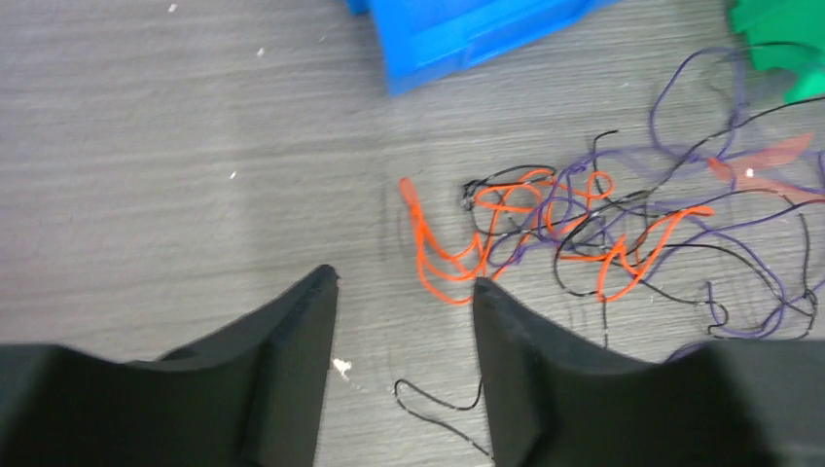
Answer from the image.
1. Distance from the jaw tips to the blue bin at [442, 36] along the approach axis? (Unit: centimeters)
11.1 cm
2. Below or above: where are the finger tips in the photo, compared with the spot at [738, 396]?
above
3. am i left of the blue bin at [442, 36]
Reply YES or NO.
YES
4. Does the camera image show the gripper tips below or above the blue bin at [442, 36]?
below
